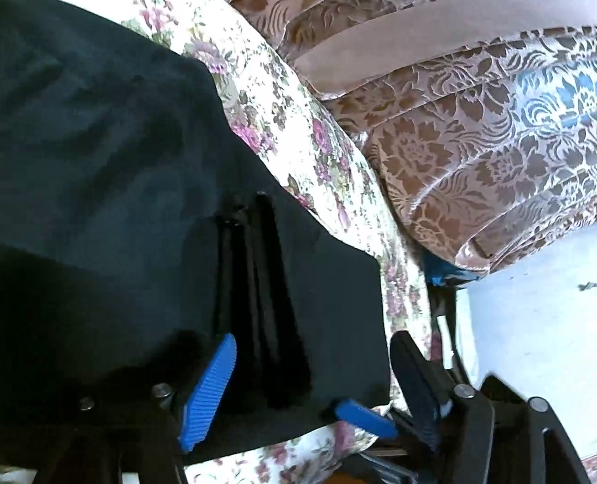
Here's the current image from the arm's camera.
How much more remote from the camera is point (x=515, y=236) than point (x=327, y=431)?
About 45.2 centimetres.

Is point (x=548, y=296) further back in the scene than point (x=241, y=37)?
Yes

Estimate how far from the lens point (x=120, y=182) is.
Close to 11.8 centimetres.

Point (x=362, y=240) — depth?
It's roughly 50.1 centimetres from the lens.

